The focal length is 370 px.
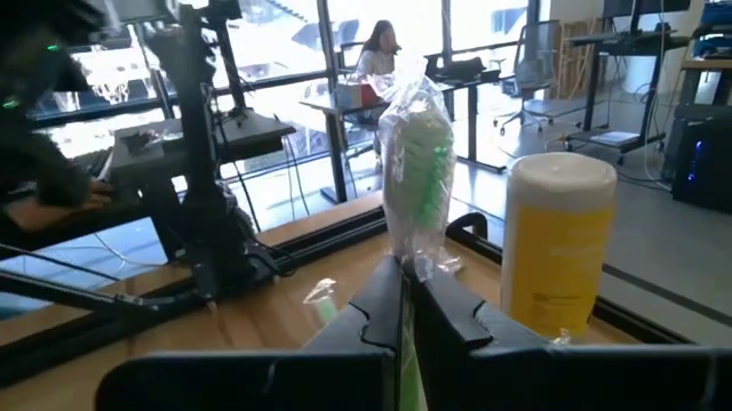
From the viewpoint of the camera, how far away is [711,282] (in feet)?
5.880

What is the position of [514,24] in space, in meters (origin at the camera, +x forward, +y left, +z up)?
(4.091, -1.570, 2.015)

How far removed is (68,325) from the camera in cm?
54.5

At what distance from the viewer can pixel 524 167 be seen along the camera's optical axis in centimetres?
40.3

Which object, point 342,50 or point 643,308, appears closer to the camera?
point 643,308

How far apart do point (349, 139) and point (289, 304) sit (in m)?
3.341

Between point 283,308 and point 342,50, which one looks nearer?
point 283,308

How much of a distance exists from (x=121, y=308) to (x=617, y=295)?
200.4cm

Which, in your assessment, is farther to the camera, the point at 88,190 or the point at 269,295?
the point at 269,295

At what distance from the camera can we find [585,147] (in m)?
3.485

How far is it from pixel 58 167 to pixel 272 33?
3.537 meters

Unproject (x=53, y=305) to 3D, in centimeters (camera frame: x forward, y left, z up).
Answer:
(60.7, 53.2, -16.7)

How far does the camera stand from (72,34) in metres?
0.296

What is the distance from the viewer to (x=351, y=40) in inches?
140.88

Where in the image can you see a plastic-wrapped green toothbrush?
[414, 171]

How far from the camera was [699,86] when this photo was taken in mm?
3003

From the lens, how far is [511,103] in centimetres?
435.9

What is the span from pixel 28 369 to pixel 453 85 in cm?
265.0
